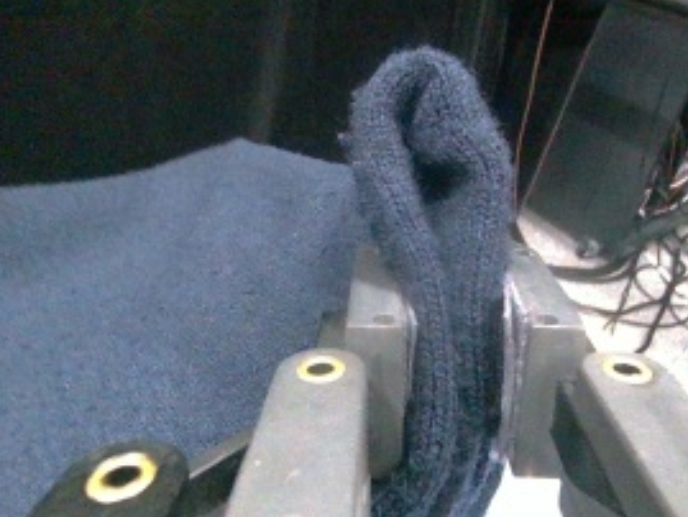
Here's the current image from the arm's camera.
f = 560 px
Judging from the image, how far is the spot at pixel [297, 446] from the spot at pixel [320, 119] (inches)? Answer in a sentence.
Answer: From the spot at pixel [297, 446] to the spot at pixel [320, 119] it is 41.9 in.
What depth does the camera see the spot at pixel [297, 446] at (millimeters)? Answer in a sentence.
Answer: Along the camera's viewing axis, the spot at pixel [297, 446] is 60 mm out.
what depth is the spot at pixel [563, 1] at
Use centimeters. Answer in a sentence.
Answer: Relative to the camera, the spot at pixel [563, 1] sits at a depth of 107.9 cm.
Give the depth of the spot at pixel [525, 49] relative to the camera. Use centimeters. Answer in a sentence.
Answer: Seen from the camera, the spot at pixel [525, 49] lies at a depth of 117.9 cm.
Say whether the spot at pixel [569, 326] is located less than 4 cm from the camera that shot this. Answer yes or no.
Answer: no
